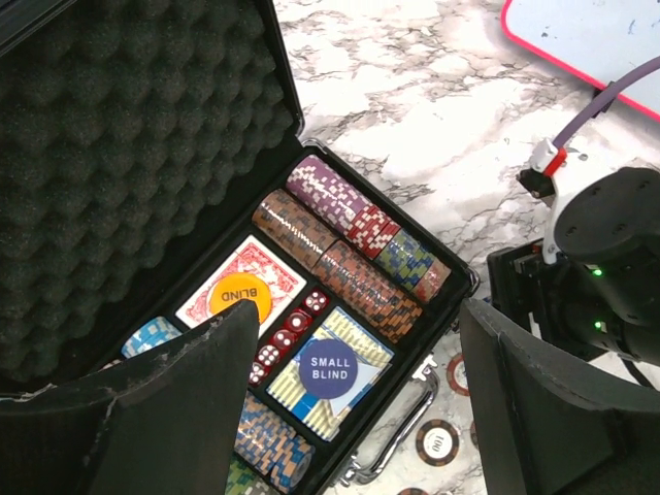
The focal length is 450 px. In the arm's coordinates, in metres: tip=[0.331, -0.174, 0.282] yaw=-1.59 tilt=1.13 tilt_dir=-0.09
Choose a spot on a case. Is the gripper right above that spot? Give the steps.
Case: pixel (30, 52)
Spot straight below the gripper: (325, 344)
Offset right in the picture ≈ -0.142 m
Offset up in the picture ≈ 0.114 m
Picture right, in the arm's axes = (cos(yaw), sin(yaw)) = (cos(-1.59), sin(-1.59)) = (-0.019, -1.000)
Picture up, in the arm's axes = (-sin(yaw), cos(yaw)) = (1.000, -0.019)
Move = offset right × picture right + offset up × picture up = -0.142 × (-0.019, -1.000) + 0.114 × (1.000, -0.019) = (0.117, 0.140) m
New position = tip + move = (0.331, -0.174) + (0.117, 0.140) = (0.448, -0.034) m
Distance to move = √(0.117² + 0.140²) = 0.182 m
Lined up (within 0.02 m)? 0.182 ≥ 0.02, so no
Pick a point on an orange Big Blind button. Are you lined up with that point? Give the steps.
Orange Big Blind button: pixel (240, 286)
Spot straight below the gripper: (325, 344)
Offset right in the picture ≈ -0.071 m
Offset up in the picture ≈ 0.047 m
Picture right, in the arm's axes = (cos(yaw), sin(yaw)) = (cos(-1.59), sin(-1.59)) = (-0.019, -1.000)
Picture up, in the arm's axes = (-sin(yaw), cos(yaw)) = (1.000, -0.019)
Move = offset right × picture right + offset up × picture up = -0.071 × (-0.019, -1.000) + 0.047 × (1.000, -0.019) = (0.048, 0.070) m
New position = tip + move = (0.331, -0.174) + (0.048, 0.070) = (0.379, -0.104) m
Distance to move = √(0.048² + 0.070²) = 0.085 m
Lined up (within 0.02 m)? 0.085 ≥ 0.02, so no
